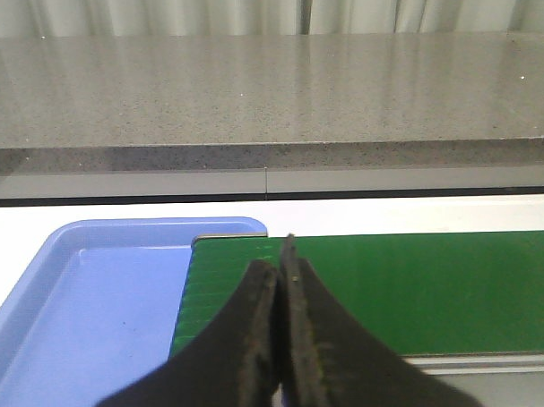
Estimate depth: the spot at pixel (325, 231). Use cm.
58.2 cm

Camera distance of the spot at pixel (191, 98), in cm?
73.8 cm

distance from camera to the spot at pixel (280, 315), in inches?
3.9 in

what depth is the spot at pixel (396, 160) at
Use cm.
60.3 cm

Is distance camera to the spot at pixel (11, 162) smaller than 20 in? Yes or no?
no

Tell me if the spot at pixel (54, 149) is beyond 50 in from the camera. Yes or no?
no

